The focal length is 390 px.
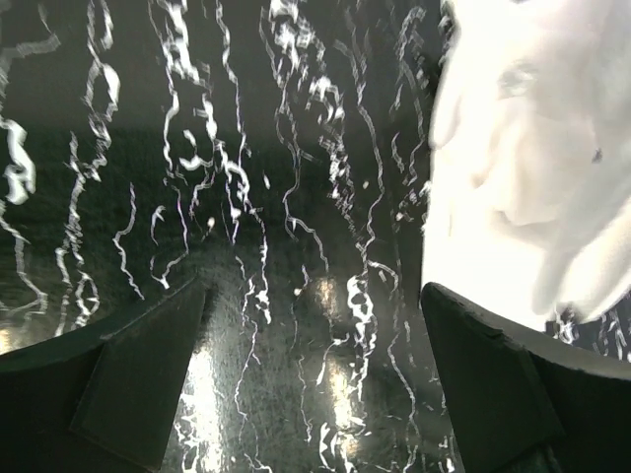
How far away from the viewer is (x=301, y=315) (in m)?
0.321

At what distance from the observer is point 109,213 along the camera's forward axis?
0.861ft

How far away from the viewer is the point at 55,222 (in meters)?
0.246

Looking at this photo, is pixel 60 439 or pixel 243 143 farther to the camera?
pixel 243 143

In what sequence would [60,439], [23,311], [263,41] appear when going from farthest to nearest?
[263,41] > [23,311] > [60,439]

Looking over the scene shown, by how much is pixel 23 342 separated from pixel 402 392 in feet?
0.986

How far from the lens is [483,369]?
99 millimetres

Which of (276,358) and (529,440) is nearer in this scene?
(529,440)

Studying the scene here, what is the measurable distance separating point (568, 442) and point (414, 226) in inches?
13.22

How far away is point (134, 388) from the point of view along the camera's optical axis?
0.097 meters

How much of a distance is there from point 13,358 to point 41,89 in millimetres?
253

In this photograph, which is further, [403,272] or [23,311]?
[403,272]

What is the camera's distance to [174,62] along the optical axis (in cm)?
29.8

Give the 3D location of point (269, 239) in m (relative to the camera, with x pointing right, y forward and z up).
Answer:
(-0.039, 0.317, 0.000)

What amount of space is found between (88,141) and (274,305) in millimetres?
179

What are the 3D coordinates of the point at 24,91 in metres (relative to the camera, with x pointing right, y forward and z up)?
(-0.191, 0.248, 0.097)

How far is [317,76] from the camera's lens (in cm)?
36.3

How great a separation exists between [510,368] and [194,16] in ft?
1.121

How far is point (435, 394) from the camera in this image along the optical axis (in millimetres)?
379

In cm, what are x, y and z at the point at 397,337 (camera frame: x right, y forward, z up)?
(7.7, 36.5, -9.3)

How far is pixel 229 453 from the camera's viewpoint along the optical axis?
10.95 inches

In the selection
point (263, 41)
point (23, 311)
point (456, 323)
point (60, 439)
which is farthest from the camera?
point (263, 41)

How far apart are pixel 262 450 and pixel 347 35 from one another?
387 millimetres
